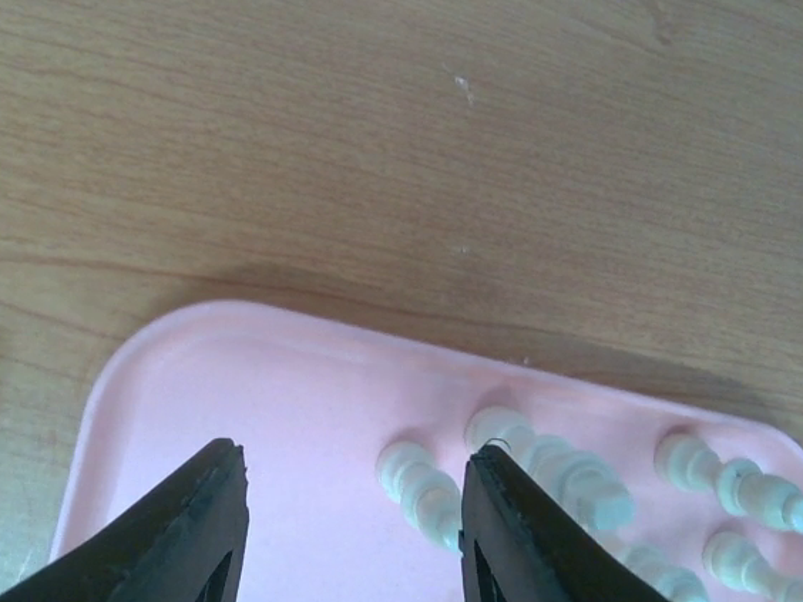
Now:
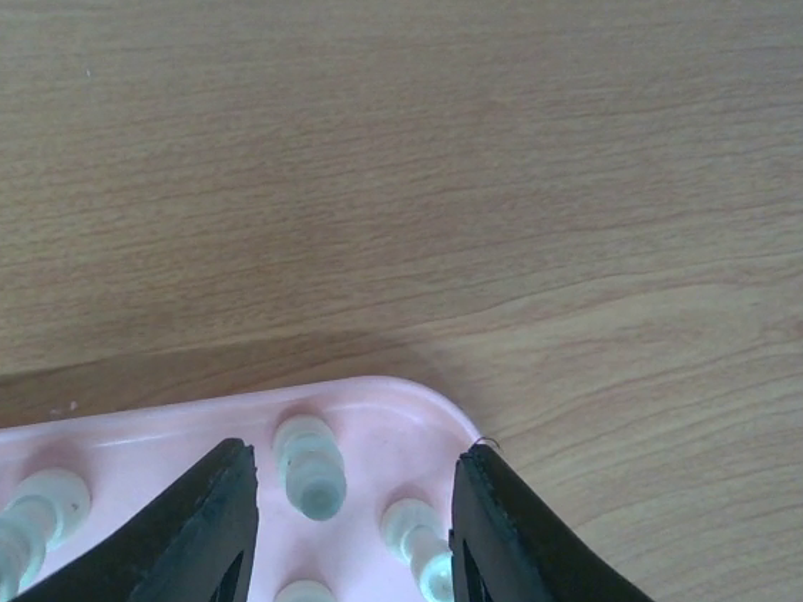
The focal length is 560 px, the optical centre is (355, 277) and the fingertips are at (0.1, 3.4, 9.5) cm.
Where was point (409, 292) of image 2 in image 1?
[783, 366]
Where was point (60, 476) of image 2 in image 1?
[515, 416]
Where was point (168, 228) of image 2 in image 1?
[640, 247]
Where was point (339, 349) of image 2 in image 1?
[721, 391]
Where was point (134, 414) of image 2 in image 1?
[576, 384]
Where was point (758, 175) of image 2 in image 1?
out of view
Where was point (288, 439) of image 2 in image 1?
[696, 450]
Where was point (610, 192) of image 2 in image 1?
out of view
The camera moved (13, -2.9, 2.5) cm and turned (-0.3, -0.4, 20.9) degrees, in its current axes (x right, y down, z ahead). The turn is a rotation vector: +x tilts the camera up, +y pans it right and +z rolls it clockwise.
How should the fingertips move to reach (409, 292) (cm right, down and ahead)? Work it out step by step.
Match in image 1: (783, 366)
Lens distortion: small
Corrected for the turn = (783, 366) rotated by (0.3, 0.4, -20.9) degrees = (792, 204)
Parallax in x = 792 − 409 = 383 px
Pixels from centre = 792 − 355 = 437 px
Depth = (focal length × move right − pixels from centre × move ahead) ÷ parallax = (560 × 13 − 437 × 2.5) ÷ 383 = (7280 − 1092.5) ÷ 383 = 6187.5 ÷ 383 = 16.2 cm
Right of the camera = (x − centre x) × depth ÷ focal length = (409 − 355) × 16.2 ÷ 560 = 1.6 cm
Down from the camera = (y − centre y) × depth ÷ focal length = (292 − 277) × 16.2 ÷ 560 = 0.4 cm
Offset = (right, down, depth) − fingertips = (1.6, 0.4, 16.2) − (0.1, 3.4, 9.5) = (1.5, -3.0, 6.7) cm
If I closed now, would that point be between the fingertips? no
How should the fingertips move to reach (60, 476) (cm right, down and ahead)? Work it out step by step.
Match in image 1: (515, 416)
Lens distortion: small
Corrected for the turn = (515, 416) rotated by (0.3, 0.4, -20.9) degrees = (558, 346)
Parallax in x = 558 − 60 = 498 px
Pixels from centre = 558 − 355 = 203 px
Depth = (focal length × move right − pixels from centre × move ahead) ÷ parallax = (560 × 13 − 203 × 2.5) ÷ 498 = (7280 − 507.5) ÷ 498 = 6772.5 ÷ 498 = 13.6 cm
Right of the camera ≈ -7.3 cm
Down from the camera ≈ 4.9 cm
Offset = (right, down, depth) − fingertips = (-7.3, 4.9, 13.6) − (0.1, 3.4, 9.5) = (-7.4, 1.5, 4.1) cm
If I closed now, would that point be between the fingertips? no
